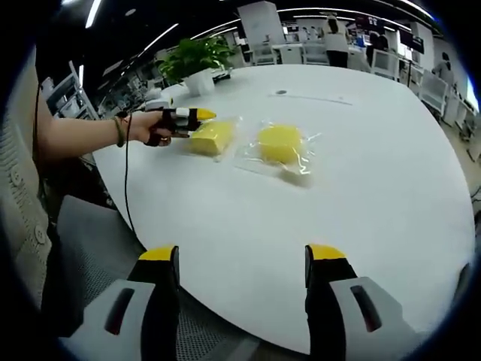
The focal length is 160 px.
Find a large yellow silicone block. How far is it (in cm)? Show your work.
Position in the image: (279, 141)
Opposite edges: (260, 144), (301, 144)
Apparent size = 301 − 260 = 41 px
Real size ≈ 7.2 cm
Distance from the camera = focal length × real size / apparent size = 160 × 7.2 / 41 = 28.1 cm
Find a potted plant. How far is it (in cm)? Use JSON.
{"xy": [189, 64], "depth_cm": 57.8}
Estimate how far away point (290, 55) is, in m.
2.20
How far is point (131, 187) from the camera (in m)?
0.37
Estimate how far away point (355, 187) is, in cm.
20.6
